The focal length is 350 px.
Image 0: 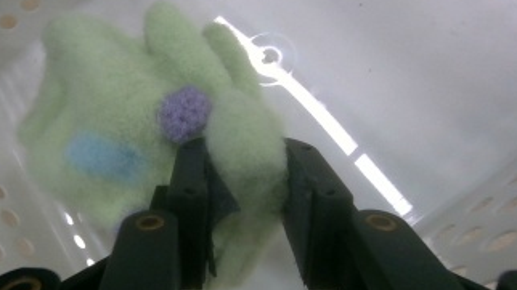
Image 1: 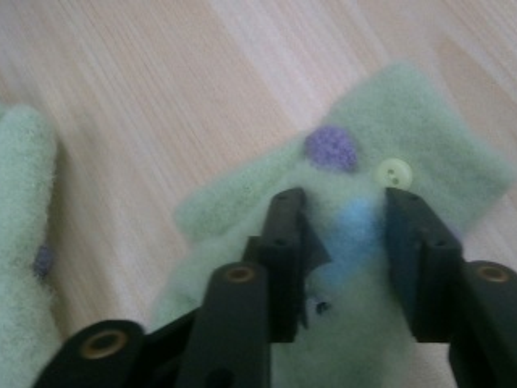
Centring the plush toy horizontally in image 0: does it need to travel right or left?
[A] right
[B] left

A

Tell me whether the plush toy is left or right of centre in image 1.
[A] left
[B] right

B

